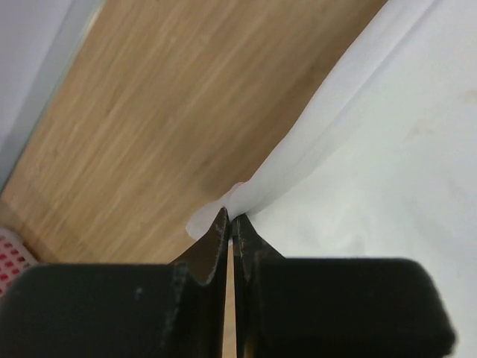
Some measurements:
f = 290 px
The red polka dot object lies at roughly 0.31 m from the camera.
